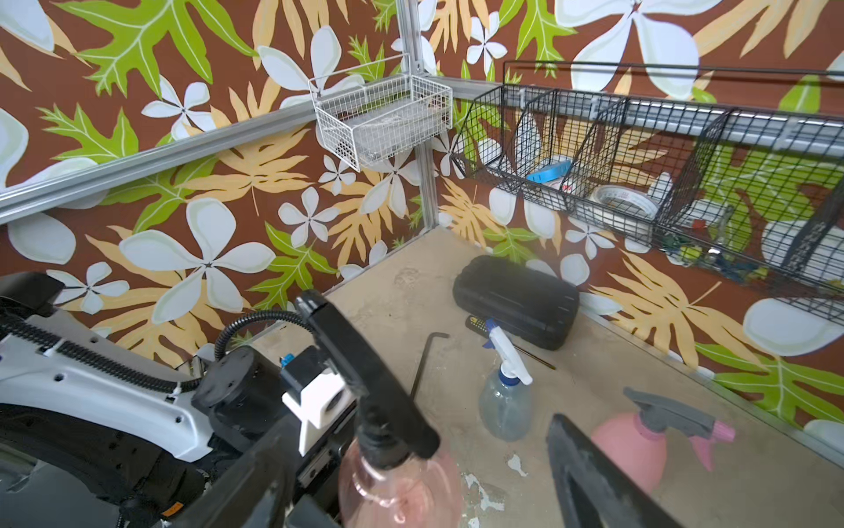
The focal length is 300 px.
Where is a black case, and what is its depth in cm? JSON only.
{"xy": [532, 303], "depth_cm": 59.6}
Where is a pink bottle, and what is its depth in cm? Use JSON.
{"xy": [628, 437], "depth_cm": 36.1}
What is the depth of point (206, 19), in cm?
47.7
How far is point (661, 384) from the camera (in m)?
0.519
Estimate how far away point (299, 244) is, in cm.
74.6
